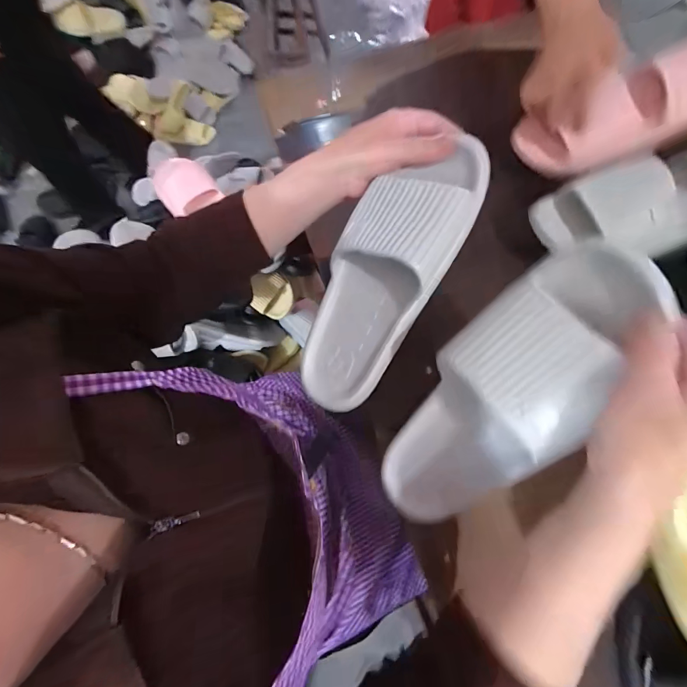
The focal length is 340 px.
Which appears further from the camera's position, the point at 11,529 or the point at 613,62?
the point at 613,62

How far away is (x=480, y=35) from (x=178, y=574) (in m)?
0.854

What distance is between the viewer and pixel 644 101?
45.8 cm

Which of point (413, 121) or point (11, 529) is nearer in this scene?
point (11, 529)

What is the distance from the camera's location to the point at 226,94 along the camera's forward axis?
1.605 meters

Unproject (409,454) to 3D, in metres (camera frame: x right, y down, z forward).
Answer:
(0.064, 0.108, 0.336)

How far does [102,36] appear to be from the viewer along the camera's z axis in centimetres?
144.3

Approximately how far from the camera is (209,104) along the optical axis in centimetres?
159.2

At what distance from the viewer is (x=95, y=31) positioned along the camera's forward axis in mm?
1423

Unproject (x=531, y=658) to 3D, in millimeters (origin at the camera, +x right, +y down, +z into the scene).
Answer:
(115, 193, 212)

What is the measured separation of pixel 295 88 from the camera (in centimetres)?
146.6

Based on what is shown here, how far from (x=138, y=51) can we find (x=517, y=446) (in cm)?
212.2

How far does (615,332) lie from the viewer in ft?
0.787

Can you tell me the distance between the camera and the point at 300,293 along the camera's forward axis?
884mm

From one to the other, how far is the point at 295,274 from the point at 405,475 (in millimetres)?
620

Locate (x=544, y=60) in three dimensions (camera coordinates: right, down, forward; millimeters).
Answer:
(251, -352, 429)

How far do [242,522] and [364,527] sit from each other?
349mm

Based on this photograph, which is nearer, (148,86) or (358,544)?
(358,544)

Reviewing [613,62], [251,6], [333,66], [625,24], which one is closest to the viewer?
[613,62]

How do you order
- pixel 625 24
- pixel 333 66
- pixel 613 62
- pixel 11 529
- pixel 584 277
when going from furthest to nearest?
1. pixel 333 66
2. pixel 625 24
3. pixel 613 62
4. pixel 584 277
5. pixel 11 529

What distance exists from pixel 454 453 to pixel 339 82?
1351mm

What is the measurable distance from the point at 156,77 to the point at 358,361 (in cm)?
182.2

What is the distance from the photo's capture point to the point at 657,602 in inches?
9.96
